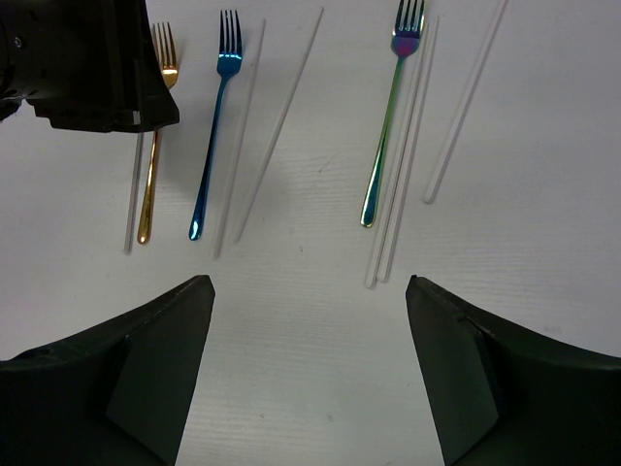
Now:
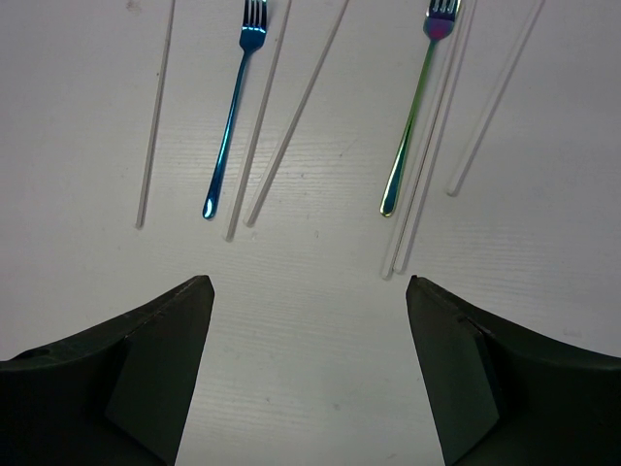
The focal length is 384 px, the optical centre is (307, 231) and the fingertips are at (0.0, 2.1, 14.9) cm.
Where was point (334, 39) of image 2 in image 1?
[307, 61]
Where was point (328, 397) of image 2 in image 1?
[322, 409]
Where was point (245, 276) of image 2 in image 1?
[234, 294]
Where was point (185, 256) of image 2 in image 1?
[173, 278]
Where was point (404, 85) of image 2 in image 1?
[376, 101]
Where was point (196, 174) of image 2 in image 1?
[181, 197]
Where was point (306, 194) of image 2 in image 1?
[288, 211]
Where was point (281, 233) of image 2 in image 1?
[267, 249]
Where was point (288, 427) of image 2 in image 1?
[284, 442]
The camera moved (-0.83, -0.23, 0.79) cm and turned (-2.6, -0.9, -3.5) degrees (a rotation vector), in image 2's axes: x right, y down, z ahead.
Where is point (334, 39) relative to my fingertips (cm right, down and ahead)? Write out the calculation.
Match in image 1: (307, 61)
Lens distortion: small
Corrected for the turn = (307, 61) rotated by (2.6, 0.9, 3.5) degrees = (324, 40)
Shift in x = 324 − 334 = -10 px
Pixels from centre = 324 − 307 = 17 px
Depth = (focal length × move right − pixels from centre × move ahead) ÷ shift = (384 × (-0.83) − 17 × 0.79) ÷ (-10) = (-318.72 − 13.43) ÷ (-10) = -332.15 ÷ (-10) = 33.2 cm
Right of the camera ≈ 2.4 cm
Down from the camera ≈ -16.8 cm
From the fingertips = (right, down, depth) − fingertips = (2.4, -16.8, 33.2) − (0.0, 2.1, 14.9) = (2.4, -18.9, 18.3) cm
Between the fingers? no
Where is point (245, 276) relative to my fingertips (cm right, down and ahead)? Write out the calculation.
Match in image 1: (234, 294)
Lens distortion: small
Corrected for the turn = (234, 294) rotated by (2.6, 0.9, 3.5) degrees = (238, 272)
Shift in x = 238 − 245 = -7 px, too small to triangulate
Estimated depth ≈ 31.3 cm
Right of the camera = (x − centre x) × depth ÷ focal length = (245 − 307) × 31.3 ÷ 384 = -5.1 cm
Down from the camera = (y − centre y) × depth ÷ focal length = (276 − 231) × 31.3 ÷ 384 = 3.7 cm
From the fingertips = (right, down, depth) − fingertips = (-5.1, 3.7, 31.3) − (0.0, 2.1, 14.9) = (-5.1, 1.6, 16.4) cm
Between the fingers? no
